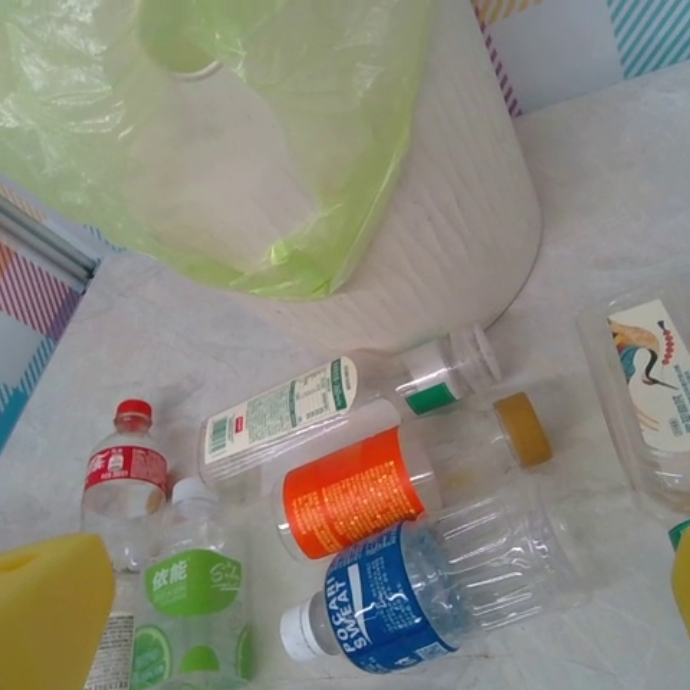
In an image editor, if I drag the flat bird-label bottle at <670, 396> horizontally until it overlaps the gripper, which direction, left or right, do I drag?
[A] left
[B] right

A

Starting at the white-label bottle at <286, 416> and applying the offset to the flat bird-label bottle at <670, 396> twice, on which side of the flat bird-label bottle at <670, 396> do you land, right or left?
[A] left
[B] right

B

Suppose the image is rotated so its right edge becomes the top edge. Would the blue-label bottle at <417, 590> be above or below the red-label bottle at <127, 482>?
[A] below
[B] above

B

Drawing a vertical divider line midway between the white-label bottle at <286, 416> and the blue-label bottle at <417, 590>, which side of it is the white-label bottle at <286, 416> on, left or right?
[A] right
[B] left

B

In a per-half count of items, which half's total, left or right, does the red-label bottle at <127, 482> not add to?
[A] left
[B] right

B

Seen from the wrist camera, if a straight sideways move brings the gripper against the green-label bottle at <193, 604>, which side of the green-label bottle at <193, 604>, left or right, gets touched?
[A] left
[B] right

B

